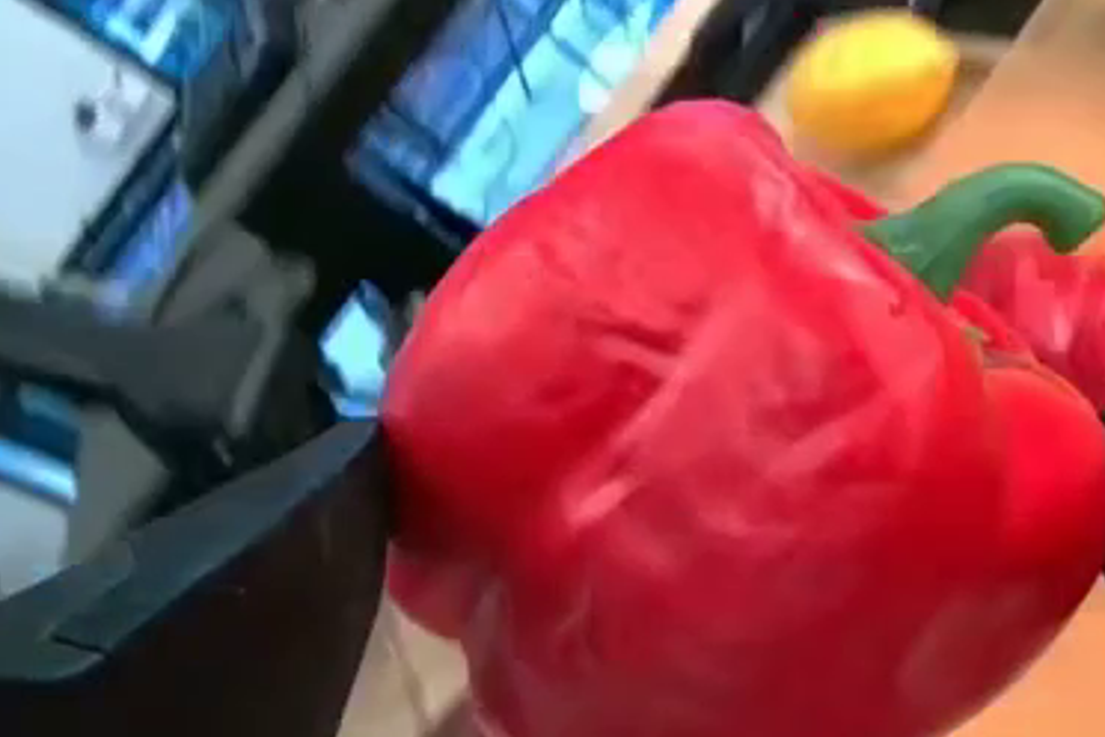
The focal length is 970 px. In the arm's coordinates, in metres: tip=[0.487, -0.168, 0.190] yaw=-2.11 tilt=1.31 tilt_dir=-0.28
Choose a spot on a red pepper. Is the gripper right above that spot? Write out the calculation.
Red pepper: pixel (738, 512)
Where the gripper would land: (764, 460)
Offset right in the picture ≈ 0.007 m, after correcting for the viewing angle (in raw pixels, the point is left of the landing spot)
Offset up in the picture ≈ -0.018 m
Picture right, in the arm's axes = (cos(yaw), sin(yaw)) = (cos(-2.11), sin(-2.11)) = (-0.513, -0.858)
Picture up, in the arm's axes = (-sin(yaw), cos(yaw)) = (0.858, -0.513)
Move = offset right · picture right + offset up · picture up = 0.007 · (-0.513, -0.858) + (-0.018) · (0.858, -0.513) = (-0.019, 0.003) m
New position = tip + move = (0.487, -0.168) + (-0.019, 0.003) = (0.468, -0.165) m
Distance to move = √((-0.019)² + 0.003²) = 0.019 m
Lined up (within 0.02 m)? 0.019 < 0.02, so yes
